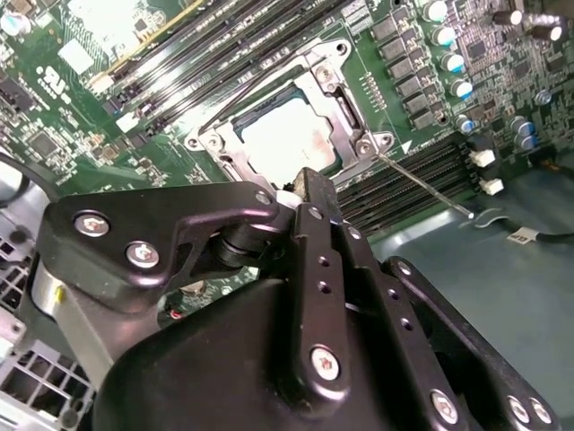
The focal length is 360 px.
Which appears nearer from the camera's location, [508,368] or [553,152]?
[508,368]

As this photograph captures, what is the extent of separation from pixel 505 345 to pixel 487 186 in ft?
0.287

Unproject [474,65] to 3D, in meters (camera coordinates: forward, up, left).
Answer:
(0.180, 0.075, -0.097)

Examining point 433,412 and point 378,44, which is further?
point 378,44

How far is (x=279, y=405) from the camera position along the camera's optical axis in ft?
0.204

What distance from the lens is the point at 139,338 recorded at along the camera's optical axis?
70mm

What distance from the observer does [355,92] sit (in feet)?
0.613

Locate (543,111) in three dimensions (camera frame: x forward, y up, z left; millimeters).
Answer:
(193, 55, -141)

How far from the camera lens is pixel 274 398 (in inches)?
2.48

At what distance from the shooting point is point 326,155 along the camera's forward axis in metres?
0.199

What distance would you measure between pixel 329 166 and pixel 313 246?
0.112 meters

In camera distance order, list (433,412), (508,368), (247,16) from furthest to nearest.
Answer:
(247,16)
(508,368)
(433,412)

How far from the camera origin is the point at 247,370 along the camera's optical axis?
0.066 meters

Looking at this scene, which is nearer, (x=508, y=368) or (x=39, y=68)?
(x=508, y=368)

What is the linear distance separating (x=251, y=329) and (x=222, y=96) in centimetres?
14.3

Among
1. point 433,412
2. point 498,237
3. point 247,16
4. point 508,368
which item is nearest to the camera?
point 433,412

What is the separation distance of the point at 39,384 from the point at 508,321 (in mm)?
271

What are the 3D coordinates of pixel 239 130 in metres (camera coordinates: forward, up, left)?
(0.192, 0.044, 0.025)

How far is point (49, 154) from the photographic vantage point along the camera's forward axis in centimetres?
20.6

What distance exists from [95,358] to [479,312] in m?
0.166

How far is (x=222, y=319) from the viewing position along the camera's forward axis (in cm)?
7.3

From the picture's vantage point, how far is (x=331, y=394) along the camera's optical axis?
0.060 metres

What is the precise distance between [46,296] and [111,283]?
0.020 meters
